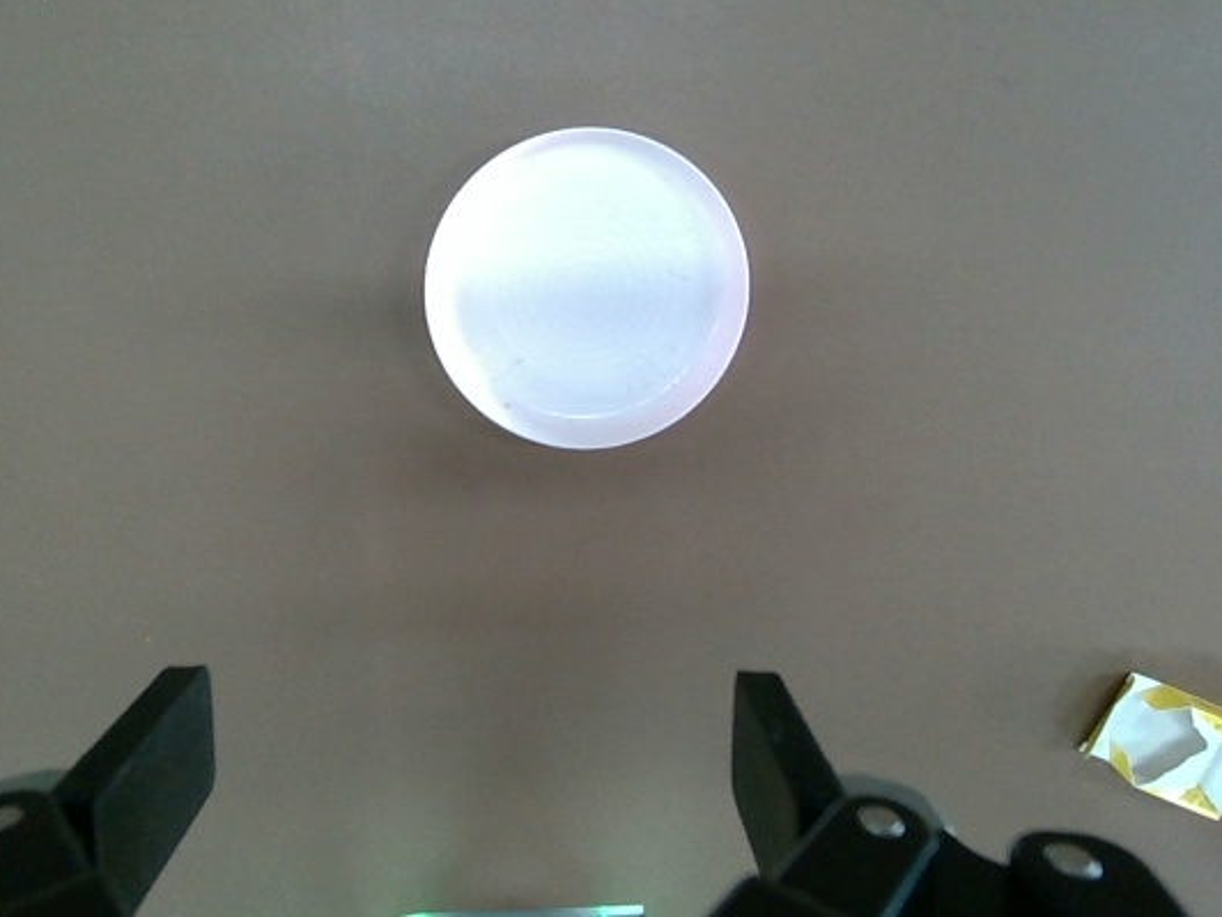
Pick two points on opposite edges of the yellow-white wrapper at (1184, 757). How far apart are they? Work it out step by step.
Real size ≈ 7.3 cm
Edges: (1166, 800), (1208, 703)
Size in pixels = √((1208 - 1166)² + (800 - 703)²) = 106 px
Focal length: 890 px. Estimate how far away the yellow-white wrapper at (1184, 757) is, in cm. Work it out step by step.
Depth = focal length × real size / size in pixels = 890 × 7.3 / 106 = 61.3 cm
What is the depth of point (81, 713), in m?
0.586
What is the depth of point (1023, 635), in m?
0.590
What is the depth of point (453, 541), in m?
0.561
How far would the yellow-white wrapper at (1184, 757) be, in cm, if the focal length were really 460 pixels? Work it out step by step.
Depth = focal length × real size / size in pixels = 460 × 7.3 / 106 = 31.7 cm
